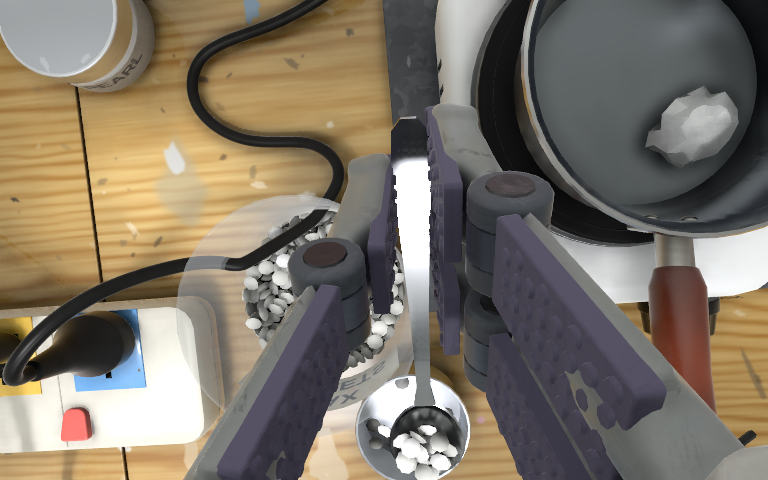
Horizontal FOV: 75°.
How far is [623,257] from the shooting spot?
0.670 ft

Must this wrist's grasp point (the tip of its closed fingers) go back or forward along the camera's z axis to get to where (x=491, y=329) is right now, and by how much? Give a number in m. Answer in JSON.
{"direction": "back", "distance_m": 0.034}

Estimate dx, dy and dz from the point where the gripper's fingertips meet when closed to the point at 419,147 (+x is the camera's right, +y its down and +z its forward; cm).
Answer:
(0.2, -1.6, -0.1)

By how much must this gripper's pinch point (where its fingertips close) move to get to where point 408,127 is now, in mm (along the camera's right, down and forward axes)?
(-1, -21, -4)

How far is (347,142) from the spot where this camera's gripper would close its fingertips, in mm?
143

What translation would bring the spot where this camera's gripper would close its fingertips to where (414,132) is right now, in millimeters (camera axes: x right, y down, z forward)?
(0, -19, -3)

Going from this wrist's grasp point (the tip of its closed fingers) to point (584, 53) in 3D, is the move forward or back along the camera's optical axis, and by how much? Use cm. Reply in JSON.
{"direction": "forward", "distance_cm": 5.4}

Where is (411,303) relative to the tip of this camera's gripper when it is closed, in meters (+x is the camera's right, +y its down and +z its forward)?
(0.001, 0.028, 0.025)

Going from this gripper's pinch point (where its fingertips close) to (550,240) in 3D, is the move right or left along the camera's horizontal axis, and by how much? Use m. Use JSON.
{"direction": "right", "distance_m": 0.017}

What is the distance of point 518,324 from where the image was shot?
3.11 inches

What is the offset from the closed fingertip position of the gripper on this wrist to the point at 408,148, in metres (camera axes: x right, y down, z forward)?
(-0.001, -0.016, -0.001)

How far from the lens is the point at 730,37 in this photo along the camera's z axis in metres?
0.181

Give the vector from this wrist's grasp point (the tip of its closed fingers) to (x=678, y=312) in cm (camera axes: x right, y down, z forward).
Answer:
(7.7, 2.9, 1.3)

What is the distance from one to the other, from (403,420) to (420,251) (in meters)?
0.084

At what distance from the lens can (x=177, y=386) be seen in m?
0.248

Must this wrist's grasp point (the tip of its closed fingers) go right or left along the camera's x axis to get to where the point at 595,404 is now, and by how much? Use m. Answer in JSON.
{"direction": "right", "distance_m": 0.017}

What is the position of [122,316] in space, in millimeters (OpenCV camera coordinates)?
(-129, 38, 246)

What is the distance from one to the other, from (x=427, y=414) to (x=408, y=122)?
4.78 inches

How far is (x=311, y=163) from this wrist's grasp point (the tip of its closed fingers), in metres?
0.147
